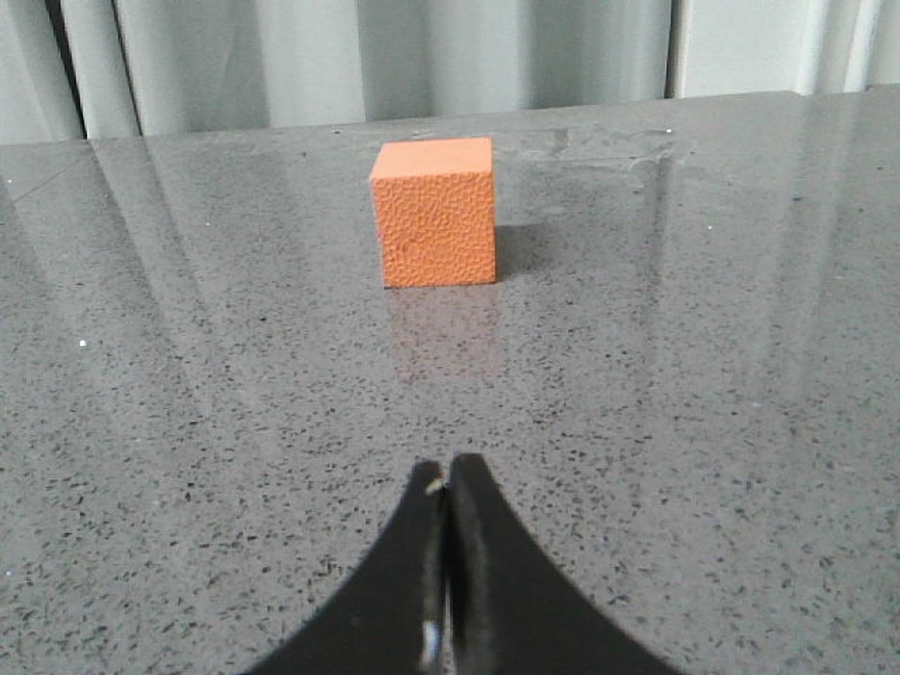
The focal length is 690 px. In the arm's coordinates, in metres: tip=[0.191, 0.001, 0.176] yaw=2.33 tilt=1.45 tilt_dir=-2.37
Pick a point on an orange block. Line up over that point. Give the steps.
Orange block: at (433, 211)
Spot straight below the gripper: below the picture
Error right in the picture: about -0.013 m
Error up in the picture: about 0.235 m
Picture right, in the arm's axes = (cos(yaw), sin(yaw)) = (cos(2.33), sin(2.33)) = (-0.688, 0.725)
Picture up, in the arm's axes = (-sin(yaw), cos(yaw)) = (-0.725, -0.688)
Move = error right * picture right + error up * picture up = -0.013 * (-0.688, 0.725) + 0.235 * (-0.725, -0.688) = (-0.161, -0.171) m
Target = tip + move = (0.191, 0.001) + (-0.161, -0.171) = (0.030, -0.170) m
Length of the move = sqrt((-0.161)^2 + (-0.171)^2) = 0.235 m
Already lined up (within 0.02 m)? 0.235 >= 0.02, so no
